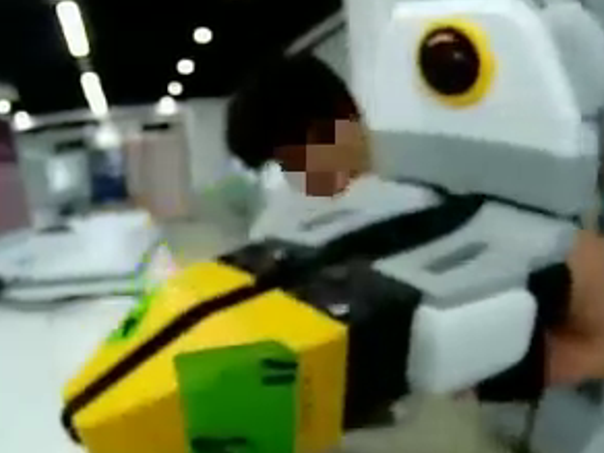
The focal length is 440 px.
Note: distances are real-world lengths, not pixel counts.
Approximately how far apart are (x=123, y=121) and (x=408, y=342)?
663.0 centimetres

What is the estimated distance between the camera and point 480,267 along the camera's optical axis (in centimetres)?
9.6

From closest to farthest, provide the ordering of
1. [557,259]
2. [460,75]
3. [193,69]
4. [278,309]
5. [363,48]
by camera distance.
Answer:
[278,309]
[557,259]
[460,75]
[363,48]
[193,69]

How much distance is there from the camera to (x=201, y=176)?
6.333m

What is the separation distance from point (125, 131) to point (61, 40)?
208.3 cm

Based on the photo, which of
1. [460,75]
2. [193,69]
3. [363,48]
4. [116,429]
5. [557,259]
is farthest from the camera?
[193,69]

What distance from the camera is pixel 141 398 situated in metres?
0.063

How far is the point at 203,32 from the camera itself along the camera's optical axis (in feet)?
15.846

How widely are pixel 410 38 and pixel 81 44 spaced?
521.3cm

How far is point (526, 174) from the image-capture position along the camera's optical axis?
0.122m

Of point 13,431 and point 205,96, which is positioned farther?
point 205,96

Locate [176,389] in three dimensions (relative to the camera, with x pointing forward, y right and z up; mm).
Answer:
(63, -19, -25)

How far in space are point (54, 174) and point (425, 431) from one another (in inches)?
232.15

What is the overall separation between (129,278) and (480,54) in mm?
414

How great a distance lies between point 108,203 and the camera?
6.135 m

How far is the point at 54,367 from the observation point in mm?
219

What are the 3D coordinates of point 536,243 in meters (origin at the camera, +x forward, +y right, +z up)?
(0.107, 0.063, -0.001)

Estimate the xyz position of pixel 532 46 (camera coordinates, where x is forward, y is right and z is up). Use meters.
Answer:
(0.110, 0.069, 0.055)

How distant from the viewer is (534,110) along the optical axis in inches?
4.47

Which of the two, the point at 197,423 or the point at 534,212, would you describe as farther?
the point at 534,212

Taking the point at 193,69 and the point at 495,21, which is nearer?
the point at 495,21

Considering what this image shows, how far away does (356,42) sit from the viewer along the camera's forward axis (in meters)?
2.841

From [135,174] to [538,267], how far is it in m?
6.613
